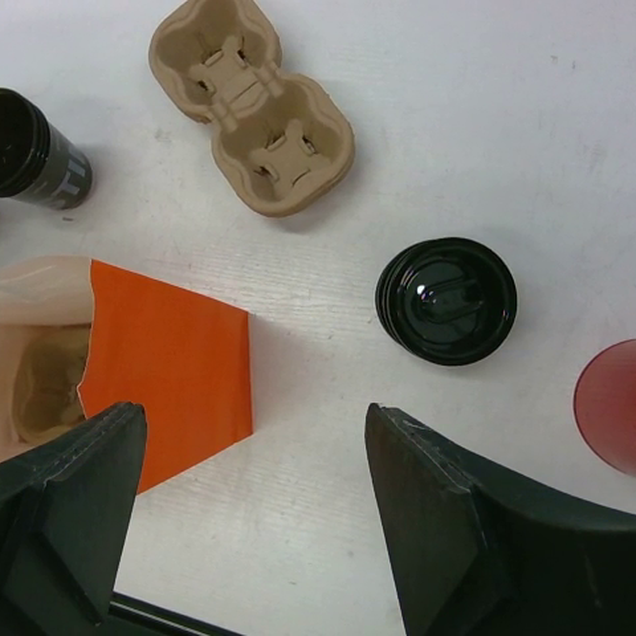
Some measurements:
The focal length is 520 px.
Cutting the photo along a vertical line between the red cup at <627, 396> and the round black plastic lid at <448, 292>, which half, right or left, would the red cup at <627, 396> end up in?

Right.

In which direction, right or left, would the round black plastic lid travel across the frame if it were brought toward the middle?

Left.

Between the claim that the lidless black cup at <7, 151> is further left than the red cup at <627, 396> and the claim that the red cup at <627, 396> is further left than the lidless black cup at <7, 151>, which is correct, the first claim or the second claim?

The first claim.

